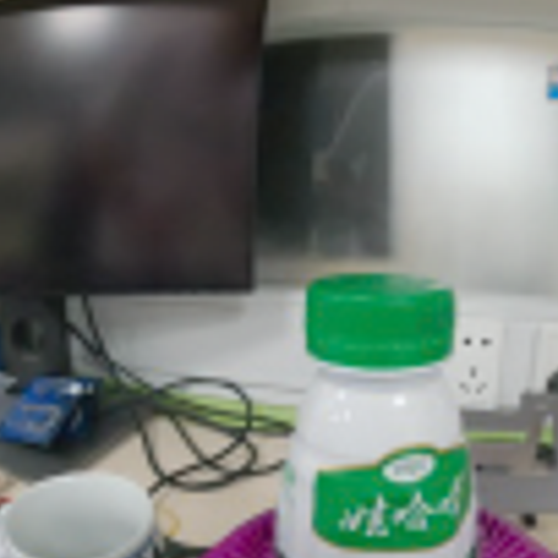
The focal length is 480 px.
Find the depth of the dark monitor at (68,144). 40.8 centimeters.
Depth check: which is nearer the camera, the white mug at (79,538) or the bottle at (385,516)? The bottle.
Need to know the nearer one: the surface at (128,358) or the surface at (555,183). The surface at (555,183).
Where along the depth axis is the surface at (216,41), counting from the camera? 38.6 centimeters.
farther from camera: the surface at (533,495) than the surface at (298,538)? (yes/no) Yes.
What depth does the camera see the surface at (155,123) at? 40.1 centimeters.
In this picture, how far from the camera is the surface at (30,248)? 42.5 centimeters.
